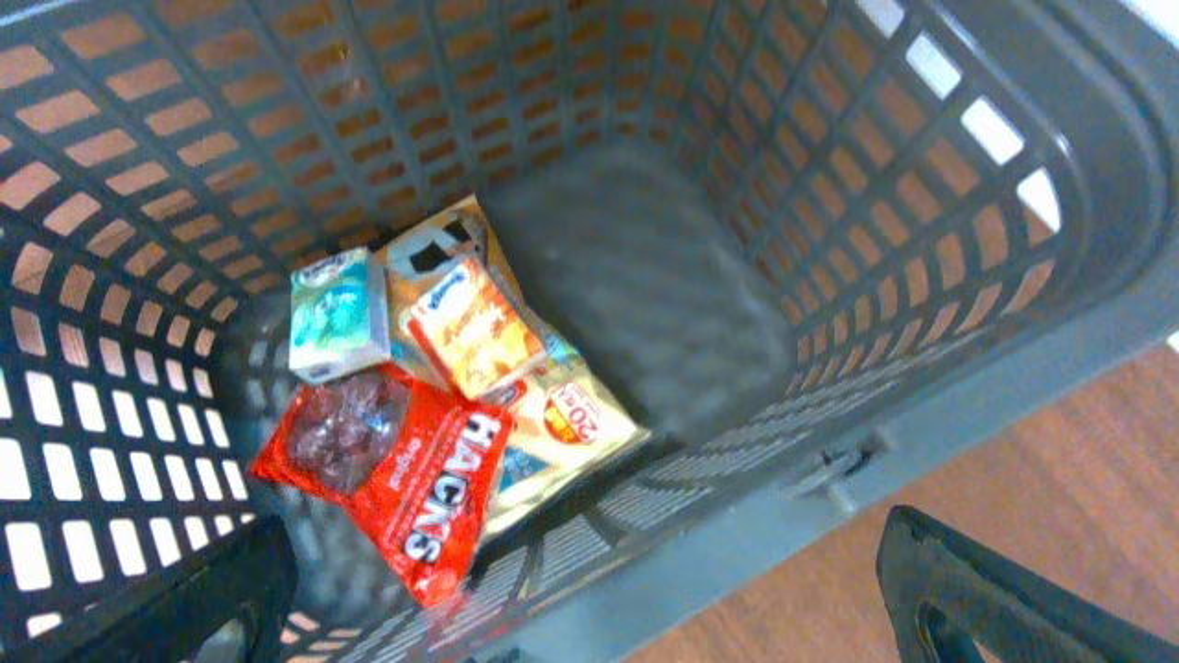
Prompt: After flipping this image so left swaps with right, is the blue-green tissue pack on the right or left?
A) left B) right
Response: B) right

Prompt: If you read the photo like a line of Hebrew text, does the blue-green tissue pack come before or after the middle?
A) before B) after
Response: B) after

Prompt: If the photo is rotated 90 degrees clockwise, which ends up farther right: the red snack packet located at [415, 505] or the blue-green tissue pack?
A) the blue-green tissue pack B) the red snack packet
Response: A) the blue-green tissue pack

